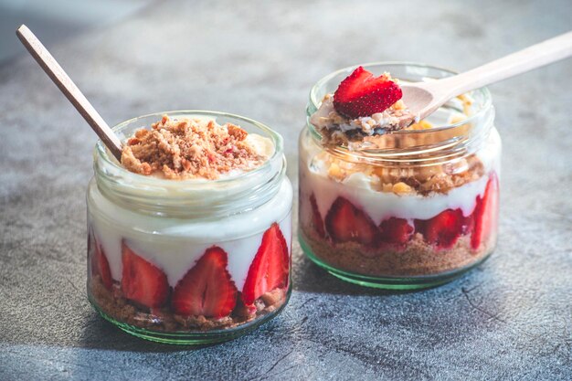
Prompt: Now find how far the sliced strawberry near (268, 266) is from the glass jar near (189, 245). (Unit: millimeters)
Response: 38 mm.

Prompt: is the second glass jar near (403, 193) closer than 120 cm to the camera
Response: Yes.

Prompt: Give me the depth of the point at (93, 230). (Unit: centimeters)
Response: 53.5 cm.

